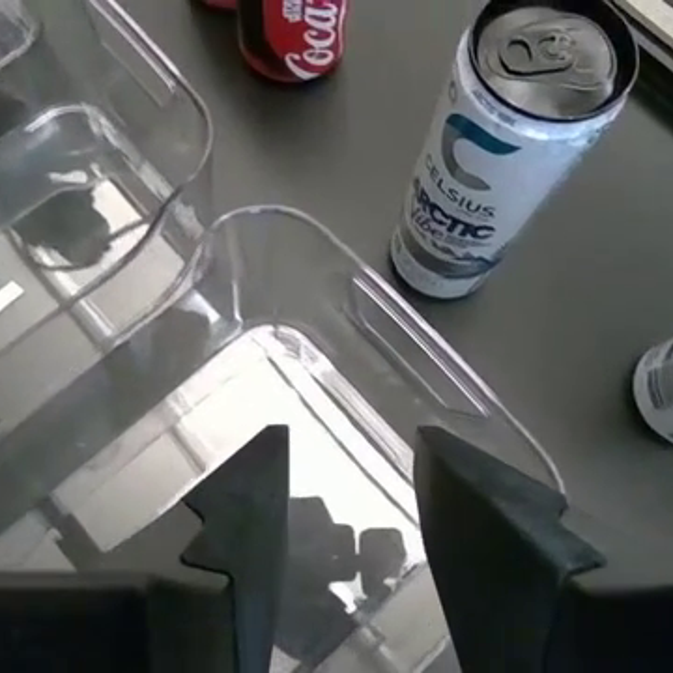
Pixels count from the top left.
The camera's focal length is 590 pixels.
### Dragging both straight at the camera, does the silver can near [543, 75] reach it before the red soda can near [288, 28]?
yes

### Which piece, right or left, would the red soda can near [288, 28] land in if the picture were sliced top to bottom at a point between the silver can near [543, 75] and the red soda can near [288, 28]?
left

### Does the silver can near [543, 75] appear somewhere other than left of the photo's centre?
yes

